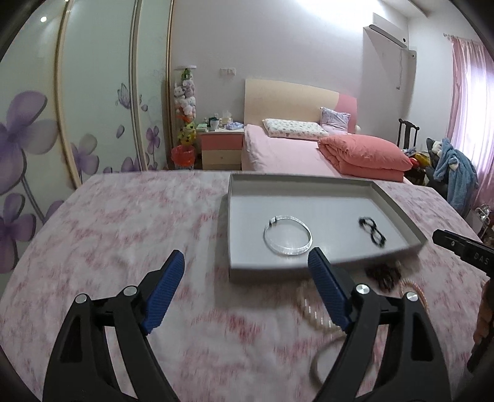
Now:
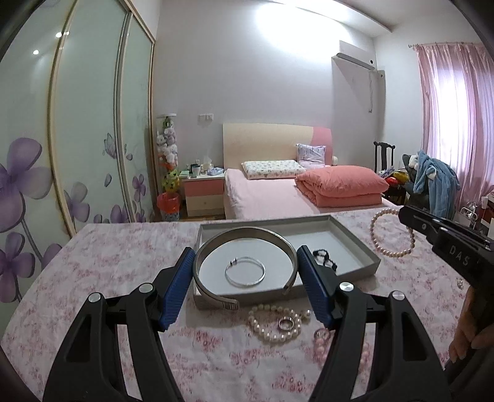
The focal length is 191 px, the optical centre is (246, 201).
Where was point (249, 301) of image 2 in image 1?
[295, 274]
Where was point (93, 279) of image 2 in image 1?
[93, 241]
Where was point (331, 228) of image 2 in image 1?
[372, 195]
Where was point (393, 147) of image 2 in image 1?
[417, 128]
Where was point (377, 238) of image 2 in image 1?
[415, 216]
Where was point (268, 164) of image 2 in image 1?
[291, 123]
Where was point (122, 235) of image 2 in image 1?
[132, 185]
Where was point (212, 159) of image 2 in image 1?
[232, 114]
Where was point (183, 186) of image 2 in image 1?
[199, 139]
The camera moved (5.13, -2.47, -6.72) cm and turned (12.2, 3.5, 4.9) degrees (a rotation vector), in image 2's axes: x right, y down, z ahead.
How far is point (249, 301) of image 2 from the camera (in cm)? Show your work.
Match in image 1: (295, 274)
Lens distortion: too large to triangulate
Depth ≈ 24.3 cm
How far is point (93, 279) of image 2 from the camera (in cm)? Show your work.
Match in image 1: (93, 241)
Lens distortion: too large to triangulate
Depth ≈ 25.3 cm
